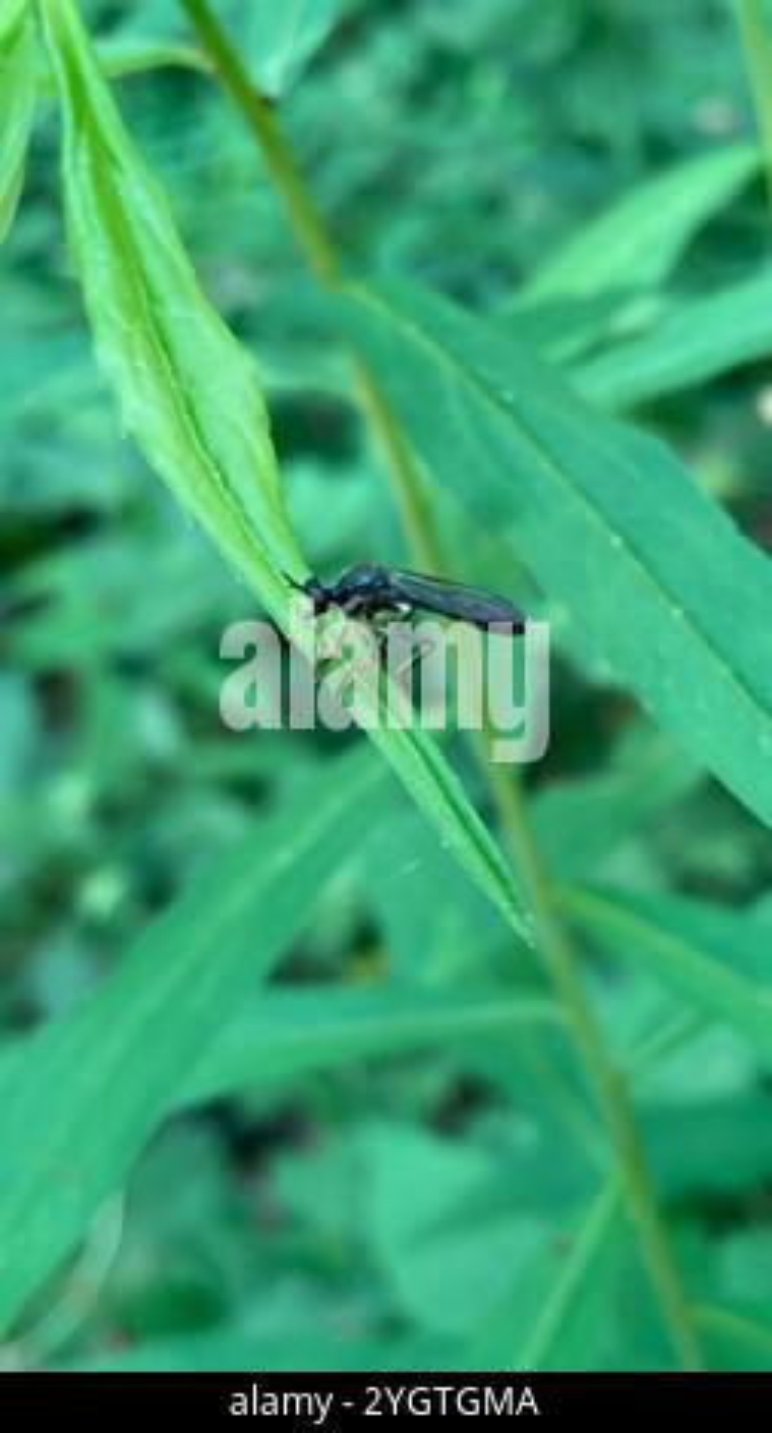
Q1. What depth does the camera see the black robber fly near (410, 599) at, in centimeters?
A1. 18.4 centimeters

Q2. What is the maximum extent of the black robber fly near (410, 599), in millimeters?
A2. 12 millimeters

